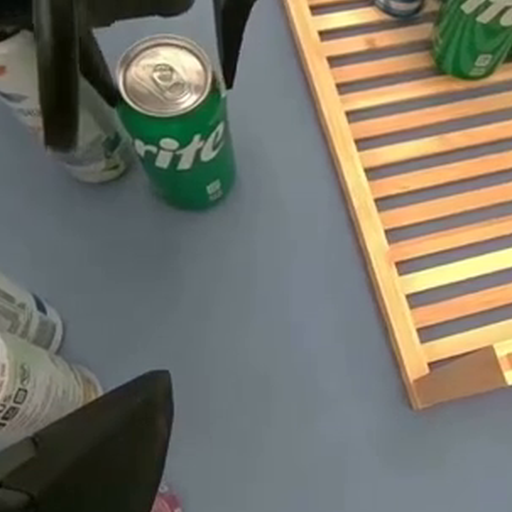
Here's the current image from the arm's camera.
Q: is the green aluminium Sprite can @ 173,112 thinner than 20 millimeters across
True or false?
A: False.
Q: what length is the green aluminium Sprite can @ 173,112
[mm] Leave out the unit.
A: 122
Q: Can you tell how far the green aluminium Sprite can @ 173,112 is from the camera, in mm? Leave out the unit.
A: 313
